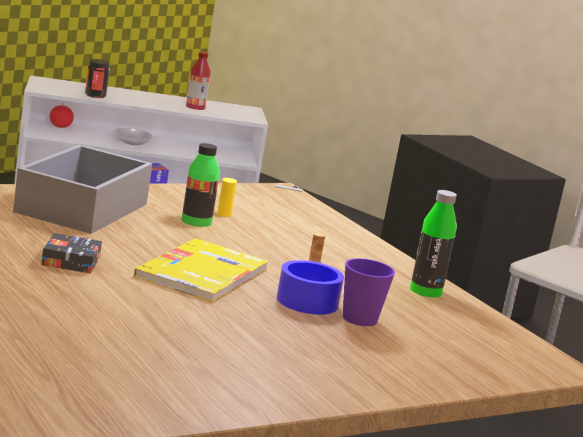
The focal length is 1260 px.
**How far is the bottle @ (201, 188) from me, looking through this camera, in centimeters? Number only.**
210

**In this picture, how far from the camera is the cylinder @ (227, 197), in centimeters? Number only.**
218

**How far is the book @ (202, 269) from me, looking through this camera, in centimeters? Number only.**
189

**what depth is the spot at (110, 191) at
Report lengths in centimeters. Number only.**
203

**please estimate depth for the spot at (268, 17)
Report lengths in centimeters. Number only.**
589

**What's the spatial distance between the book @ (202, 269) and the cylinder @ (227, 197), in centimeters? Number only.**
32

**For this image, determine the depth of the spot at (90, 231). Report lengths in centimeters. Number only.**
199

